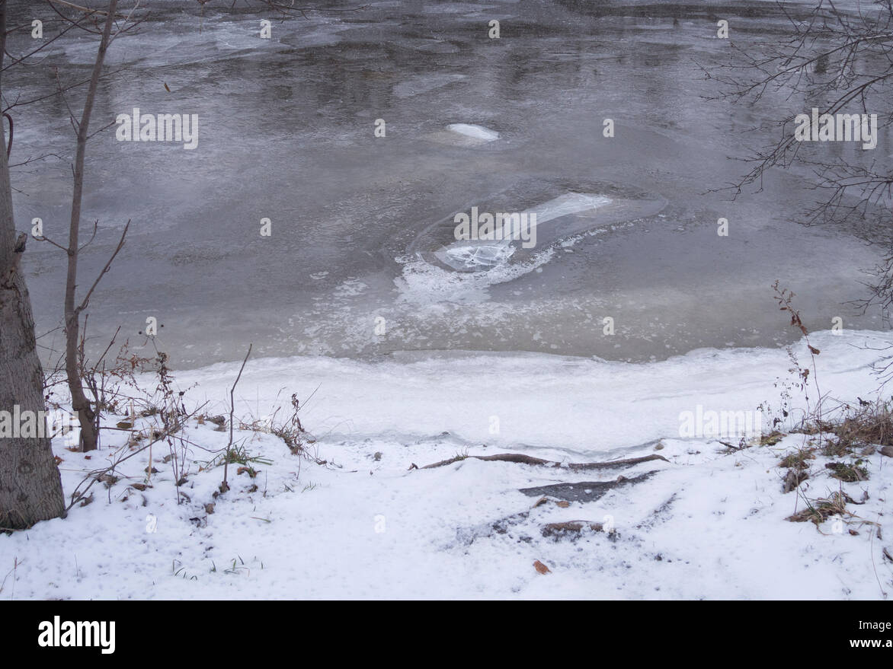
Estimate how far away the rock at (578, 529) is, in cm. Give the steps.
Opposite edges: (541, 529), (614, 527)
True span ≈ 34.7 cm
Apparent span = sqrt((614 - 541)^2 + (529 - 527)^2) = 73 px
Focal length ≈ 780 px
Distance from the camera = focal length * true span / apparent span = 780 * 34.7 / 73 = 370.8 cm
